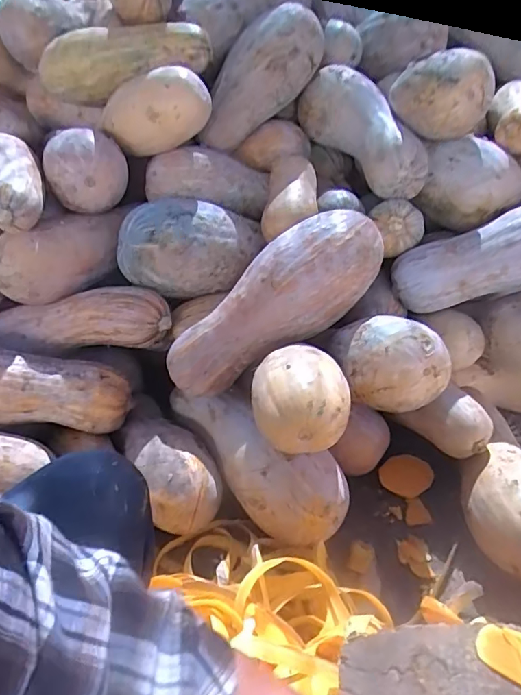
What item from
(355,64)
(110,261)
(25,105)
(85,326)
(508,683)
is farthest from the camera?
(355,64)

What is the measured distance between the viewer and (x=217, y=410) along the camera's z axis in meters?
0.91

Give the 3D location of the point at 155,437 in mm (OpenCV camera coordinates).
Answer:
(-183, 158, 878)

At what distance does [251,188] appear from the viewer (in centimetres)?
111.4

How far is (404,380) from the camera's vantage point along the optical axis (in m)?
0.78

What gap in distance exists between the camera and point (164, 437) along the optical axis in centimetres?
90.2

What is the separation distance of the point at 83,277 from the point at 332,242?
0.47 m

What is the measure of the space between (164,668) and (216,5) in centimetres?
142.7

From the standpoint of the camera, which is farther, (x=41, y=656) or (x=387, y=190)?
(x=387, y=190)

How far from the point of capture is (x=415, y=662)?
44.1cm

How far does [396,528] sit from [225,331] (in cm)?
46.5

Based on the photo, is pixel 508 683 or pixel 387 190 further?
pixel 387 190

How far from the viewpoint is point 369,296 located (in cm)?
103.5

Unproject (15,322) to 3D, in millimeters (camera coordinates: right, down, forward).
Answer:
(-473, -48, 968)

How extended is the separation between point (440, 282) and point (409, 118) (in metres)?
0.35

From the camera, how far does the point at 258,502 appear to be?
0.79 meters

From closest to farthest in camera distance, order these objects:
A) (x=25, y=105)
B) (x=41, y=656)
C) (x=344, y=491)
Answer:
(x=41, y=656)
(x=344, y=491)
(x=25, y=105)

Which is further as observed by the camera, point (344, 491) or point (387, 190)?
point (387, 190)

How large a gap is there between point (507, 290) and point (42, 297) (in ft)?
3.08

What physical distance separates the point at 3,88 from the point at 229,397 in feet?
2.81

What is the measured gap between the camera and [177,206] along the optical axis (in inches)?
36.73

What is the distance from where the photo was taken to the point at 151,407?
1.01 m

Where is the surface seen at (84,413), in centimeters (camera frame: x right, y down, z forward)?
(-30.8, 11.6, 87.9)
